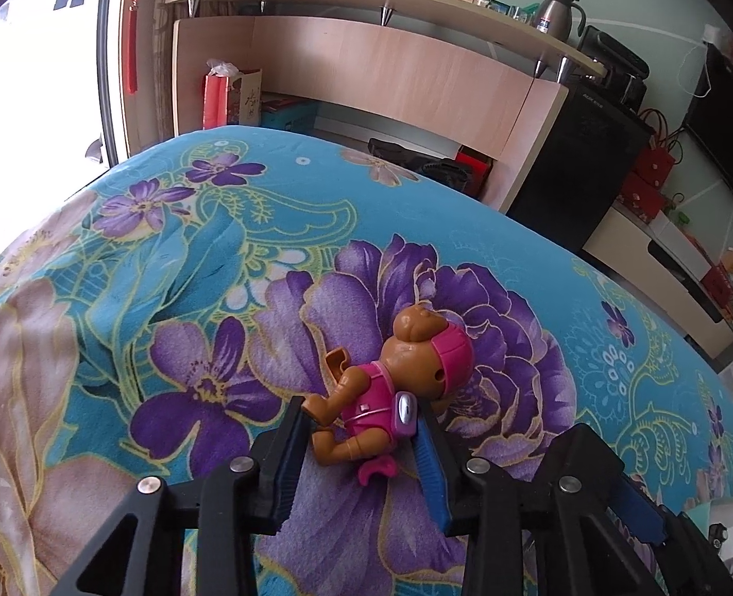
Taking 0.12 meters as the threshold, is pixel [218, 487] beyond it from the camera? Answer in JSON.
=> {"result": false}
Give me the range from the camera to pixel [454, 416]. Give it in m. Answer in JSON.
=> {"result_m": 0.139}
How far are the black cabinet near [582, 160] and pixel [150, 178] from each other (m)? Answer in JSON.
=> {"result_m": 1.179}
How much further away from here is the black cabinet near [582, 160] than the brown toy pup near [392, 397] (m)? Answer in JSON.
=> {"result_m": 0.719}
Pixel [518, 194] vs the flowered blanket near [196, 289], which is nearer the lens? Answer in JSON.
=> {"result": "flowered blanket near [196, 289]"}
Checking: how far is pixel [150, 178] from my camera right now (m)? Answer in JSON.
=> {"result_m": 0.204}
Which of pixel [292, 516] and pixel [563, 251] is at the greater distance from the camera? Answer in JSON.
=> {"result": "pixel [563, 251]"}
